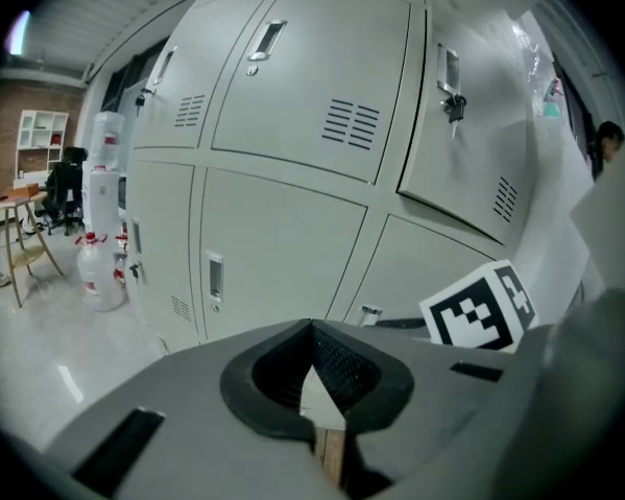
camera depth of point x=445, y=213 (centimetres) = 19
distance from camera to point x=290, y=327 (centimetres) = 10
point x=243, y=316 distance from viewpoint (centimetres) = 30
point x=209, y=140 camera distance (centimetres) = 20
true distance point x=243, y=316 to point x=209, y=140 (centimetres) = 34
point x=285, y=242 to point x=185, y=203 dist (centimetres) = 21
